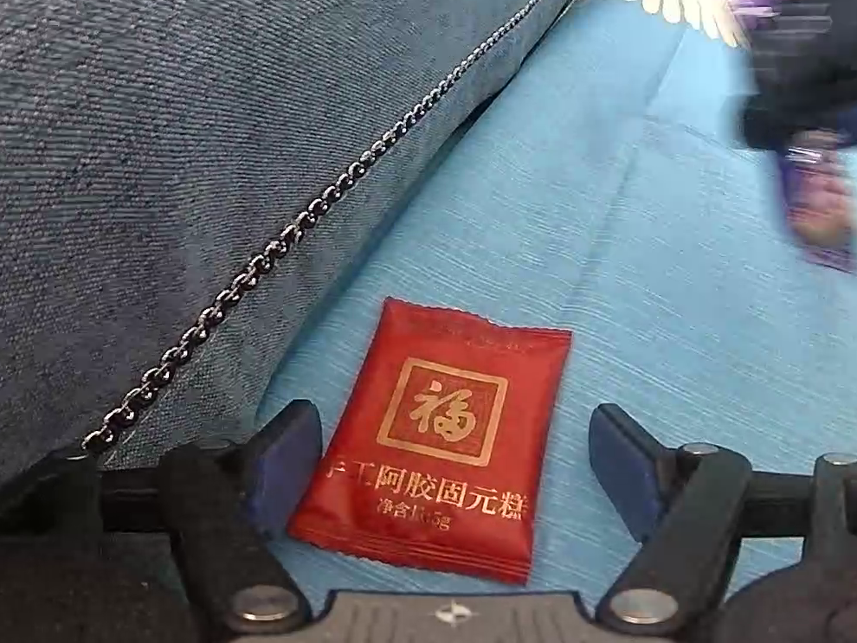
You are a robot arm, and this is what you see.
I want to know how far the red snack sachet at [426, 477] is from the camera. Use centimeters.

Approximately 16.1 centimeters.

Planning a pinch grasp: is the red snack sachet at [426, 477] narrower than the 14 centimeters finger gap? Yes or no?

Yes.

